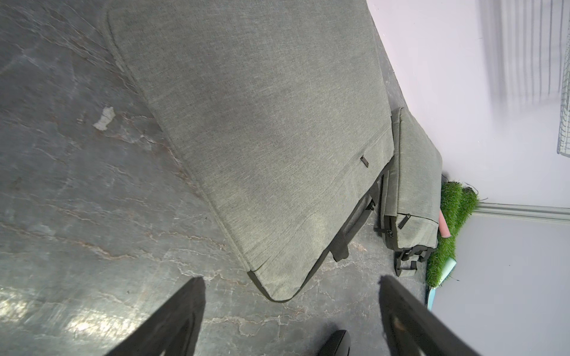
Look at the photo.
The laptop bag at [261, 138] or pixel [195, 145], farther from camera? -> The laptop bag at [261, 138]
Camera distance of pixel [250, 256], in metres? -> Around 0.192 metres
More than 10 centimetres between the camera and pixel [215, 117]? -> Yes
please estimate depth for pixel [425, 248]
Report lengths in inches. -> Around 21.5 inches
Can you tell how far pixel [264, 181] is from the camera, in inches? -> Around 7.8 inches
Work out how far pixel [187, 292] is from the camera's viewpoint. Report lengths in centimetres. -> Around 8.1 centimetres
